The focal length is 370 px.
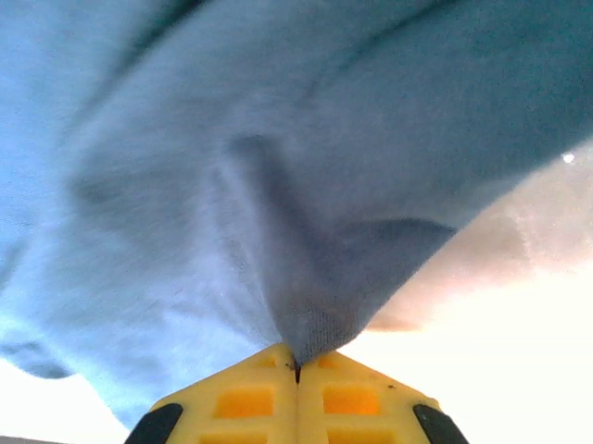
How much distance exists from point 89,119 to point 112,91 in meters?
0.011

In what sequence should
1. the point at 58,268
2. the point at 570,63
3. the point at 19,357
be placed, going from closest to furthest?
the point at 570,63
the point at 58,268
the point at 19,357

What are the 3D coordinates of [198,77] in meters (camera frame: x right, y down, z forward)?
(-0.022, -0.033, 0.080)

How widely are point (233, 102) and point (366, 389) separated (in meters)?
0.068

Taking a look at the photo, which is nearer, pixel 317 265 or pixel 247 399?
pixel 247 399

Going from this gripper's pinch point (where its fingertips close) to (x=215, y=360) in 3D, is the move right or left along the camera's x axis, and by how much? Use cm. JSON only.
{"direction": "left", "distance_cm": 2.9}

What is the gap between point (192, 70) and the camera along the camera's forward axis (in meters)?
0.079

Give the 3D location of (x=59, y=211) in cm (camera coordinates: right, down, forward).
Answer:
(-7.0, -0.4, 10.7)

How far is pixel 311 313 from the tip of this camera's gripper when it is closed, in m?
0.013

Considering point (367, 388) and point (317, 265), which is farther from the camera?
point (317, 265)

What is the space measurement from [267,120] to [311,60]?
0.017 metres

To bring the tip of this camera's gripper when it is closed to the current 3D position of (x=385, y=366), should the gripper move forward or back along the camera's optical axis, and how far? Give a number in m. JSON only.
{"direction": "forward", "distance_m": 0.024}

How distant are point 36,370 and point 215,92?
0.143m

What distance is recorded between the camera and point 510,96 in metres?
0.073

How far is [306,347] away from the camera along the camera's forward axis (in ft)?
0.284

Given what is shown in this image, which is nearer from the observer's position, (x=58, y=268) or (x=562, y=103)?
(x=562, y=103)

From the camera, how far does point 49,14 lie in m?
0.076

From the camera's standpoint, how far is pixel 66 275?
0.119 m

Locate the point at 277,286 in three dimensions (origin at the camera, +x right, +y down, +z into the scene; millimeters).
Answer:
(-5, 17, 100)

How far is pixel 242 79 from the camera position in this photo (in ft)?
0.262

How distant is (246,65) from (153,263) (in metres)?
0.068

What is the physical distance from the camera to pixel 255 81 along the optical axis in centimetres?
8.0

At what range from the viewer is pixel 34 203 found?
0.107 meters

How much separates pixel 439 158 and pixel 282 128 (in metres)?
0.037

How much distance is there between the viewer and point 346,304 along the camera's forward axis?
97 millimetres

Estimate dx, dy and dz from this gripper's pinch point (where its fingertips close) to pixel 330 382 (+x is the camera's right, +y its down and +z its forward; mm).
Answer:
(6, -5, -22)

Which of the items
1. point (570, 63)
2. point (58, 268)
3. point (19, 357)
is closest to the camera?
point (570, 63)
